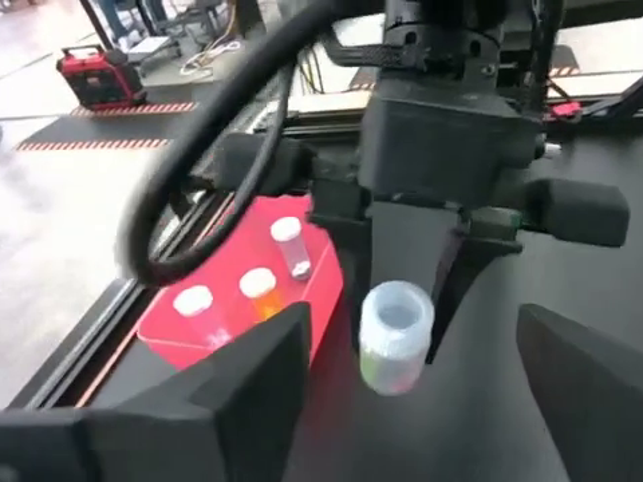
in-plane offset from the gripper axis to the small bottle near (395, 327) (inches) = left by 0.1, down by 1.8
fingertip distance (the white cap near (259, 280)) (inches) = 10.7
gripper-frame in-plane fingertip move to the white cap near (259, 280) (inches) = left by 4.3, down by 3.7
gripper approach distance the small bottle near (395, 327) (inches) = 3.0
